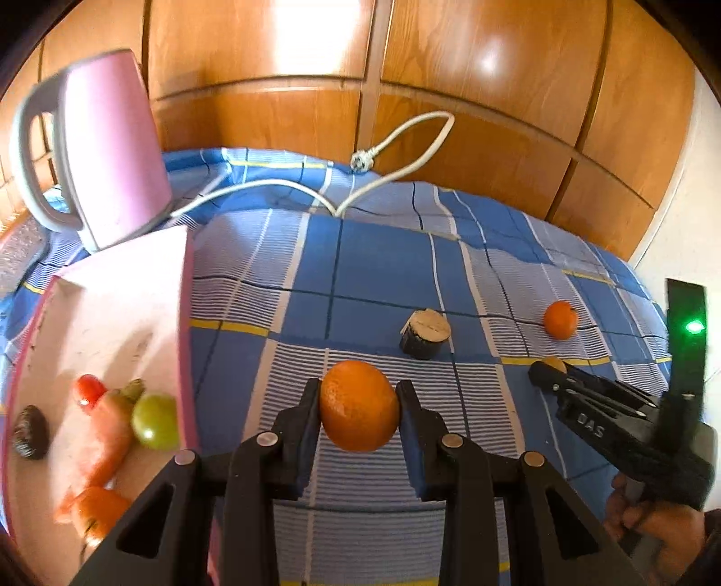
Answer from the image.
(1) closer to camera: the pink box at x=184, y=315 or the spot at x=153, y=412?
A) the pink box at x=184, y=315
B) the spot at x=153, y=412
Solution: B
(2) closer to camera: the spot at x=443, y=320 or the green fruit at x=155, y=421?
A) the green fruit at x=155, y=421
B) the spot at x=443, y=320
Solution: A
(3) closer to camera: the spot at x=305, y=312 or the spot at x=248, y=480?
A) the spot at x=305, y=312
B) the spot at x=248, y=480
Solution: B
